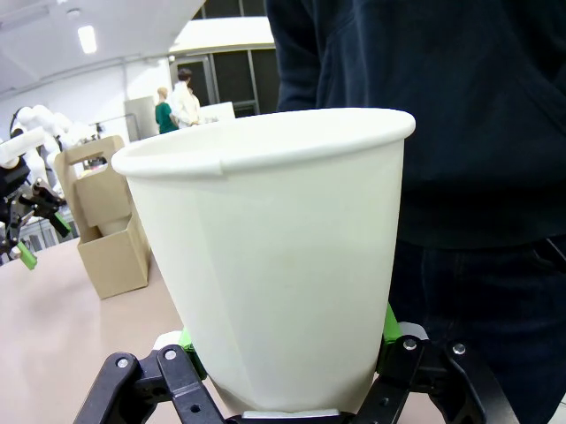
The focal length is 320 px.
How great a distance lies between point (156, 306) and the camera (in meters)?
0.40

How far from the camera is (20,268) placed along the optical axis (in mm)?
583

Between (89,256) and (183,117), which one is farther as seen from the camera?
(183,117)

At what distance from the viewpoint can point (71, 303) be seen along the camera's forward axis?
42.1 cm

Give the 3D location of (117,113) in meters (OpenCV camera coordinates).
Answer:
(-3.156, -2.030, 5.343)

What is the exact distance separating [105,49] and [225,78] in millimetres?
2472

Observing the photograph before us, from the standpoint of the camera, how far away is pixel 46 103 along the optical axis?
15.132 ft

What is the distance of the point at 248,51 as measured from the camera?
5.94m

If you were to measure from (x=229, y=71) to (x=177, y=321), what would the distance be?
21.094 ft

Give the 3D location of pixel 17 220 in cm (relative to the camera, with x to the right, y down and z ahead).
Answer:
(-36.2, 0.0, 33.2)

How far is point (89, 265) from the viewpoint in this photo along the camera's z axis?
40.0cm

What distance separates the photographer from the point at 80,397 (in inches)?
9.52

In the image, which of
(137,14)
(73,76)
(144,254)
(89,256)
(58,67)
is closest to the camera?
(89,256)

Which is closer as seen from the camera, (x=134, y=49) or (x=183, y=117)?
(x=183, y=117)

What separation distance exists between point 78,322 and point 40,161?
70.56 inches

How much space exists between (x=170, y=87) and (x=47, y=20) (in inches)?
128.92

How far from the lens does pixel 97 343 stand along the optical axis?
0.33 meters
